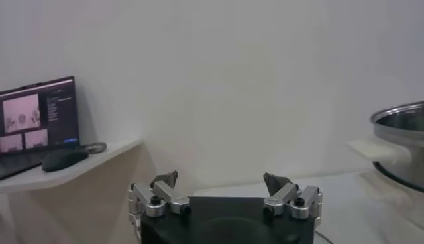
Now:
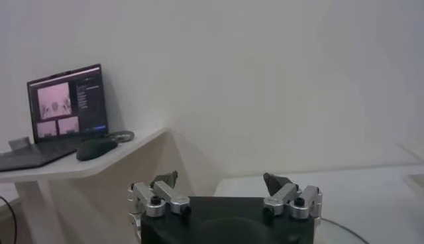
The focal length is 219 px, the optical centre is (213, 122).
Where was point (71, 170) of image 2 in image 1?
[36, 180]
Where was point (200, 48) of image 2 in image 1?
[174, 62]
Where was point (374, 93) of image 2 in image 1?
[333, 104]
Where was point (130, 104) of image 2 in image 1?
[103, 116]
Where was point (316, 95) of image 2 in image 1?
[283, 107]
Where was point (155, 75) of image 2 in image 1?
[130, 87]
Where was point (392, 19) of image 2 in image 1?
[343, 40]
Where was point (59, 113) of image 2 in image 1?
[27, 125]
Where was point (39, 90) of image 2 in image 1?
[5, 102]
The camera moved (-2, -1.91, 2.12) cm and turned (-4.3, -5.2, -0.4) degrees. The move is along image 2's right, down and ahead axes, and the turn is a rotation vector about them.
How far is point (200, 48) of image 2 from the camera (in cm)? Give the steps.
Same point in image 1: (174, 62)
Lens distortion: small
With the camera's turn undone = (174, 62) rotated by (4.3, 5.2, 0.4) degrees = (194, 45)
Parallax in x = 194 − 200 = -6 px, too small to triangulate
Depth ≈ 68.7 cm
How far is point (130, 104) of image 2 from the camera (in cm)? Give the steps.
Same point in image 1: (103, 116)
Lens distortion: small
With the camera's turn undone = (103, 116) rotated by (4.3, 5.2, 0.4) degrees = (127, 99)
Parallax in y = 99 − 104 = -5 px, too small to triangulate
Depth ≈ 79.8 cm
